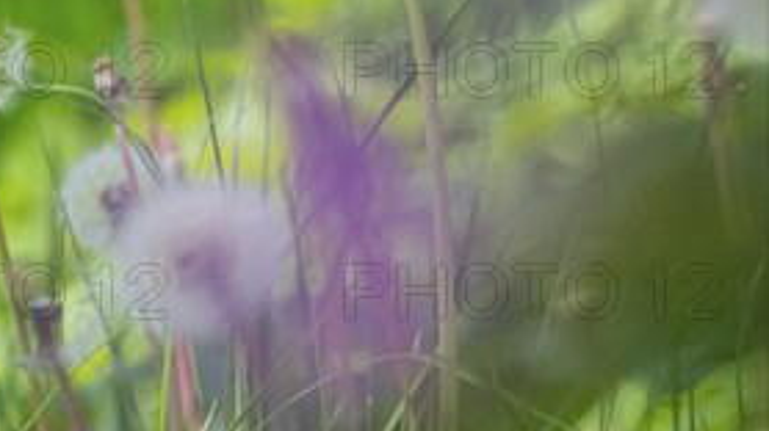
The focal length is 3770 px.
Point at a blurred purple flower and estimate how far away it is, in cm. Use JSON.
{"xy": [355, 222], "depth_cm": 65.1}
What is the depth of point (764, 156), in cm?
65.3
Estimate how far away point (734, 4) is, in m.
0.658
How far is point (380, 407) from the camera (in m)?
0.680
